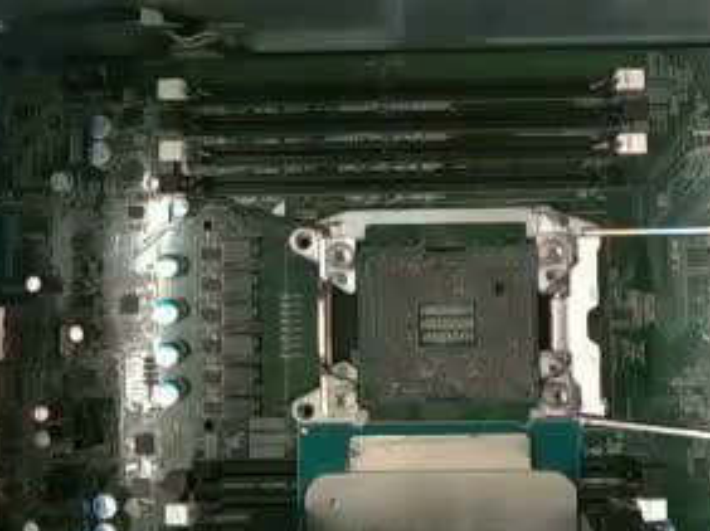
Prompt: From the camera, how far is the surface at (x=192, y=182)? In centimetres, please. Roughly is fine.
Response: 33 centimetres

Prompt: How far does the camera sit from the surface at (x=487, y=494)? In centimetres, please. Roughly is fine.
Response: 16 centimetres

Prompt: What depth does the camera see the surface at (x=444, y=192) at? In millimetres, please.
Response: 331 millimetres

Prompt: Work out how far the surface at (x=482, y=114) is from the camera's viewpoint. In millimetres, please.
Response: 329 millimetres

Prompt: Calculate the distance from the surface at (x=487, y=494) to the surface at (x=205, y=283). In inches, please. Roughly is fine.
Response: 8 inches

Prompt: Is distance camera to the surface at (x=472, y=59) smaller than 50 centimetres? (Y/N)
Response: Y

